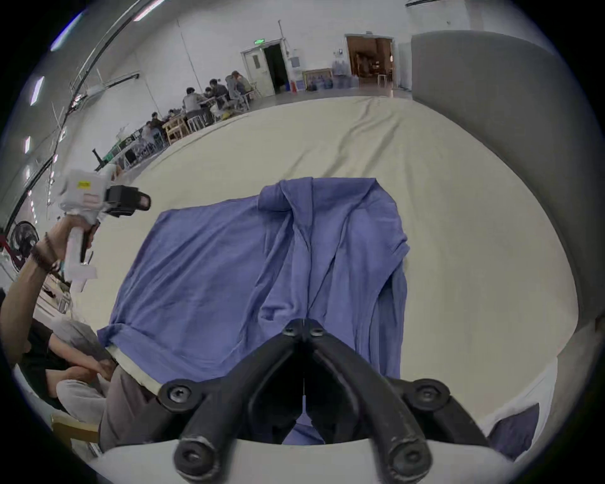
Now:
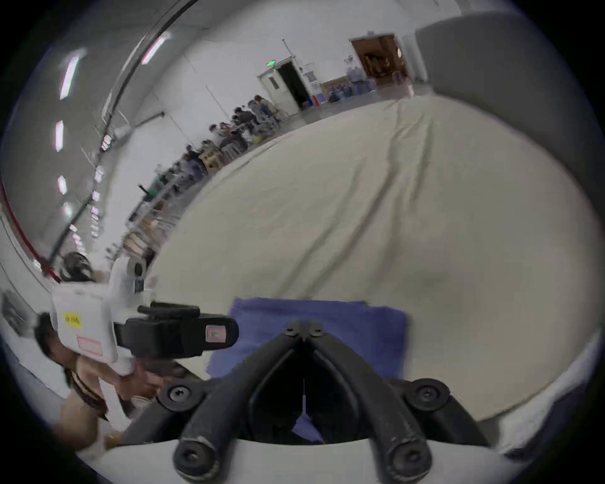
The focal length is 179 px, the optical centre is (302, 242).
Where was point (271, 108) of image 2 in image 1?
[246, 86]
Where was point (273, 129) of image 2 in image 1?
[243, 108]
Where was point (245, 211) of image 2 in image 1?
[183, 187]
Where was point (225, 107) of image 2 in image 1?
[201, 79]
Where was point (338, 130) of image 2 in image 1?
[299, 115]
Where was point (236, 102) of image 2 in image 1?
[214, 75]
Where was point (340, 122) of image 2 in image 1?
[305, 108]
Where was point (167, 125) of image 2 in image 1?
[139, 88]
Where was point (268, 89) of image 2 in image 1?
[249, 67]
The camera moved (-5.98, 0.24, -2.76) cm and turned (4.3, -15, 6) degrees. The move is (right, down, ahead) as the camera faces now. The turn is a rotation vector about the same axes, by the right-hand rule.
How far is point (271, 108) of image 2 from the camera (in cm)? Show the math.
In image 1: (246, 86)
Lens distortion: too large to triangulate
Depth by eye ≈ 421.9 cm
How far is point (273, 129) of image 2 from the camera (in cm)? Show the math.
In image 1: (243, 108)
Lens distortion: too large to triangulate
Depth by eye ≈ 431.6 cm
